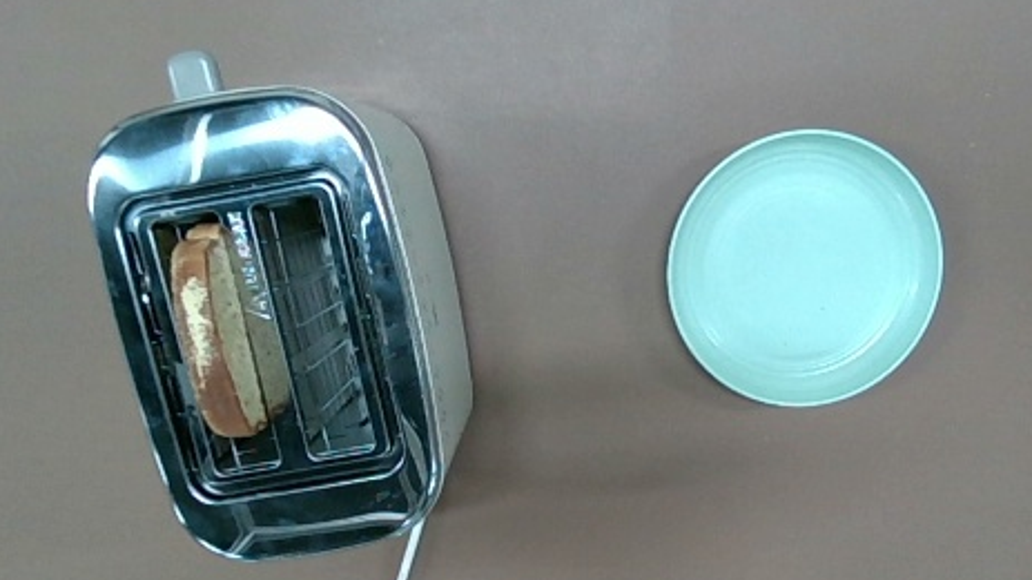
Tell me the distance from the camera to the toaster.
0.435 m
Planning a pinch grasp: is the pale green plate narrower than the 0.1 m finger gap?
No
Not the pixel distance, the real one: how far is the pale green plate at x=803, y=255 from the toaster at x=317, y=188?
0.350 m
